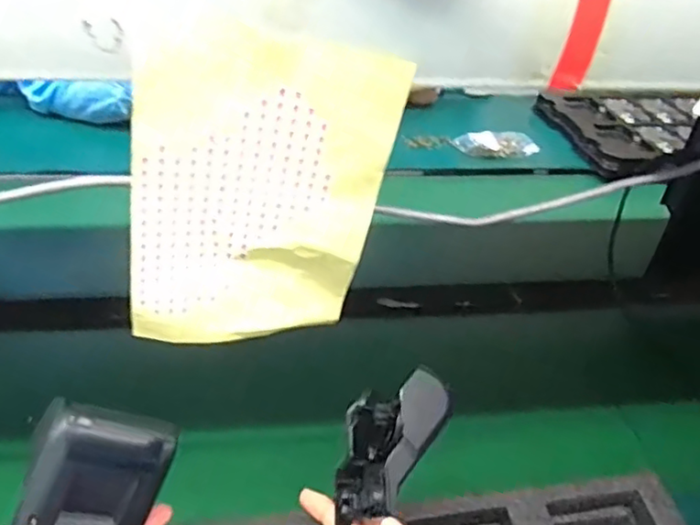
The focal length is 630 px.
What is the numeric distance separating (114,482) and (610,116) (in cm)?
121.1

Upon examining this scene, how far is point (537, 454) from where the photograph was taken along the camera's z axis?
640 millimetres

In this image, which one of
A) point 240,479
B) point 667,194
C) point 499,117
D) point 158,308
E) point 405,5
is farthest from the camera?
point 499,117

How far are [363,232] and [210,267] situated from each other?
0.284ft

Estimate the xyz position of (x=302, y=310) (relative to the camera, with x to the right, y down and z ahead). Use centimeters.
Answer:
(-2.9, 2.9, 38.1)

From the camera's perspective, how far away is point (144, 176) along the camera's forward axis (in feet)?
0.999

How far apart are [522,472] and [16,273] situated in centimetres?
87.1

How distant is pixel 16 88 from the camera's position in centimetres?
121.6

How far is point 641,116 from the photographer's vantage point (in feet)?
4.116

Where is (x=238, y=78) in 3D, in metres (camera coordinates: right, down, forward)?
(-0.051, -0.084, 0.286)

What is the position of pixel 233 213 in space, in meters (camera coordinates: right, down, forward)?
(-0.061, -0.026, 0.330)

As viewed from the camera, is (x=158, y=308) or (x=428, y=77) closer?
(x=428, y=77)

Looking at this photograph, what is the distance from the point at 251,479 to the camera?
65.1cm

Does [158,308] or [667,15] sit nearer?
[667,15]

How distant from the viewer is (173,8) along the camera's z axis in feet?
0.862

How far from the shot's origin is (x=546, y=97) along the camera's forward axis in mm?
1308

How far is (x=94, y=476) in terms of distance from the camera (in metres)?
0.364

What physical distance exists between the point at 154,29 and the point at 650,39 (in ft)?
0.759

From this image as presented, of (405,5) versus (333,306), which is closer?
(405,5)

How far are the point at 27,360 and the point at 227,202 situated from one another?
0.624 meters

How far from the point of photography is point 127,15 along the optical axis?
266 millimetres

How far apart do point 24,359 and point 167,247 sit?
59.5 cm

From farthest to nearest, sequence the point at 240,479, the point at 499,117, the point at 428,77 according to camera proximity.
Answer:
the point at 499,117, the point at 240,479, the point at 428,77
